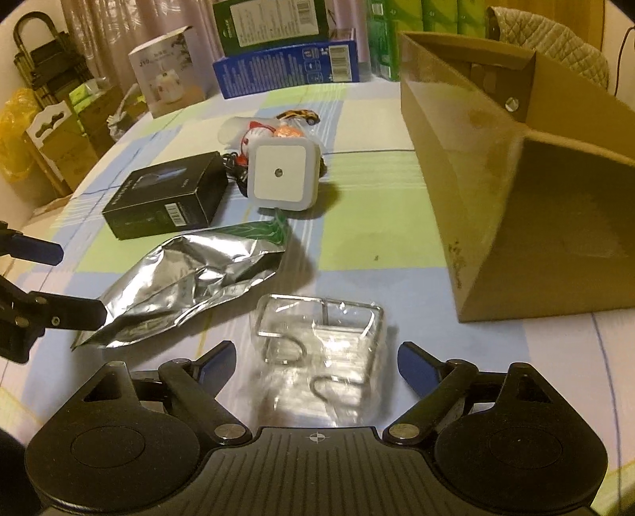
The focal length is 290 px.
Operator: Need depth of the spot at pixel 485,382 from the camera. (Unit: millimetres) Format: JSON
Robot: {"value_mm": 78}
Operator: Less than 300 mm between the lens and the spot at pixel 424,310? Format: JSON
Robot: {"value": true}
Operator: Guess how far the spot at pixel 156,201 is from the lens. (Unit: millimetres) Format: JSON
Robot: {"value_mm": 246}
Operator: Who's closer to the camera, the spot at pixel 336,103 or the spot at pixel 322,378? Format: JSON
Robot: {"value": "spot at pixel 322,378"}
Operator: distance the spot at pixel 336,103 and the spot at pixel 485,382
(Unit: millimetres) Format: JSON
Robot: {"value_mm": 461}
